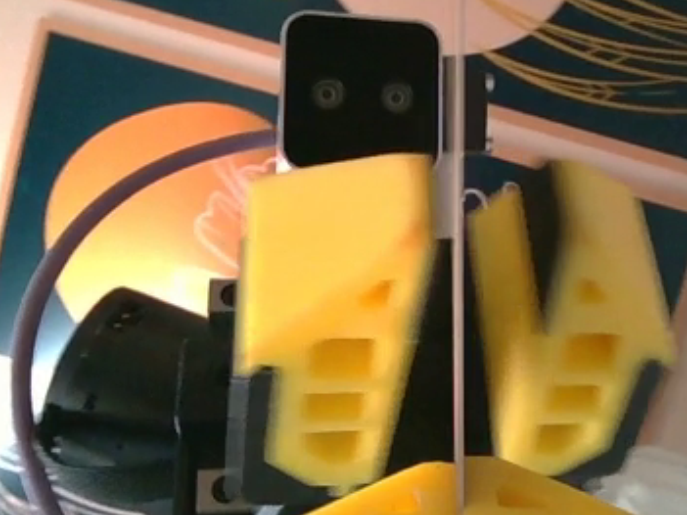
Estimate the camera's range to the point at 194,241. 71.7 centimetres
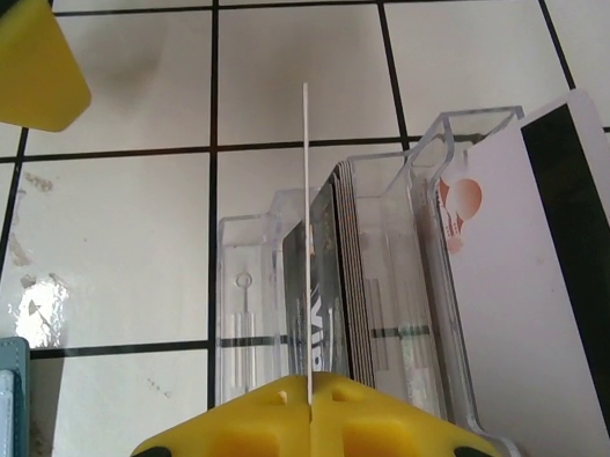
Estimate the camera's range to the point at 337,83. 25.4 centimetres
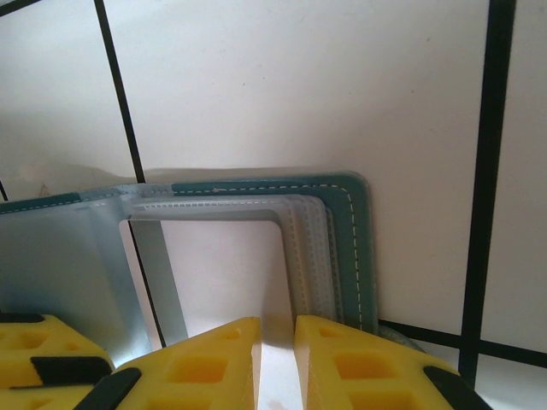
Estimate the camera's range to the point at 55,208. 12.1 centimetres
